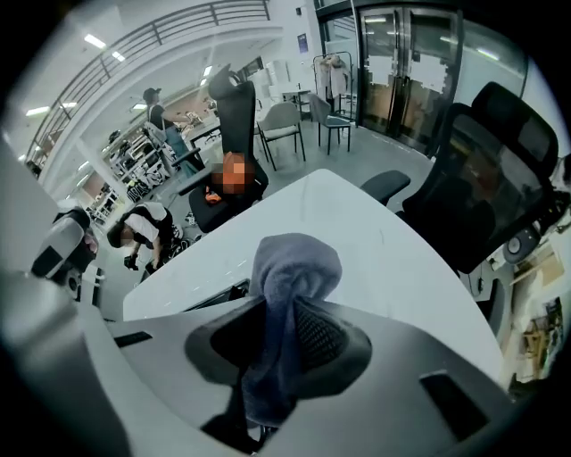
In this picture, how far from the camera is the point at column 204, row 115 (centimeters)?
About 158 centimetres

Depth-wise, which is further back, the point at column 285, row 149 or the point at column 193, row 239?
The point at column 285, row 149

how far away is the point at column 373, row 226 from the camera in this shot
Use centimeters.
About 22 centimetres

